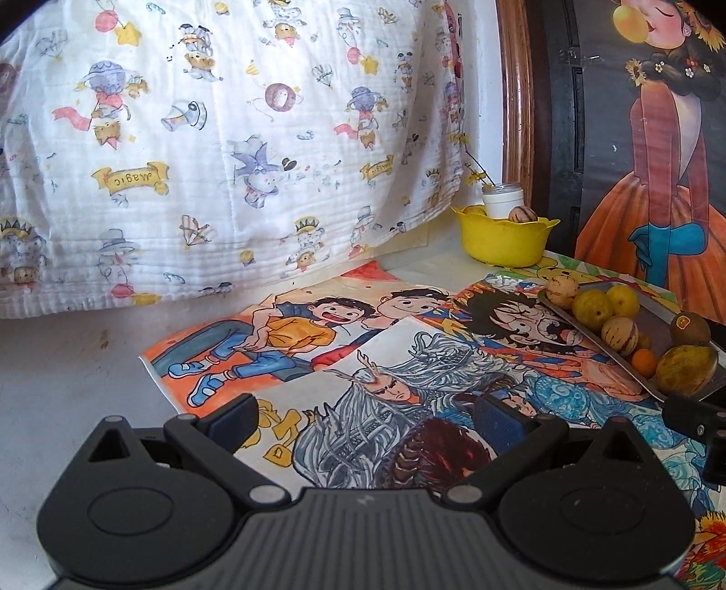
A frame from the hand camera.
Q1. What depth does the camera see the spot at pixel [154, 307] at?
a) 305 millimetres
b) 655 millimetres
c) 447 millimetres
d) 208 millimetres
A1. a

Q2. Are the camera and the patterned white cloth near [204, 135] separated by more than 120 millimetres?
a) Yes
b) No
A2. a

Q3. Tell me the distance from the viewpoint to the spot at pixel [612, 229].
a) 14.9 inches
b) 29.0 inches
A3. b

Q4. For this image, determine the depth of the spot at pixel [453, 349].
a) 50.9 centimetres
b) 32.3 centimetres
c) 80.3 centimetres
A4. b

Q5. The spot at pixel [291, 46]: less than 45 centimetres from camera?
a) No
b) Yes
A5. b

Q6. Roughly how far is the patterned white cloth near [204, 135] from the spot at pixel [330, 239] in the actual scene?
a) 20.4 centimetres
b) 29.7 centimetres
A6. a

